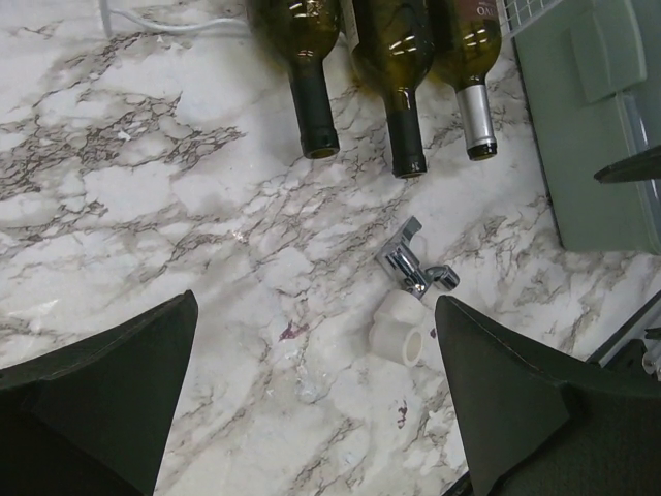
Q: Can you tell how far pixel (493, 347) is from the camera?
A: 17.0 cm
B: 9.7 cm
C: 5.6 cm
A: B
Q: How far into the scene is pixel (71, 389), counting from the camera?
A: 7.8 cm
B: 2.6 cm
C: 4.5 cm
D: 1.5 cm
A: A
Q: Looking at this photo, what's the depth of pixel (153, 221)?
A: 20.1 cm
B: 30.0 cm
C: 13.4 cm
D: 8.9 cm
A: B
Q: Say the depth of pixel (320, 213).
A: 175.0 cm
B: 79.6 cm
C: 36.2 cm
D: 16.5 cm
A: C
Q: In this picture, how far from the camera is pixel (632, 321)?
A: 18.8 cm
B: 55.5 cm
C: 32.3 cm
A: B
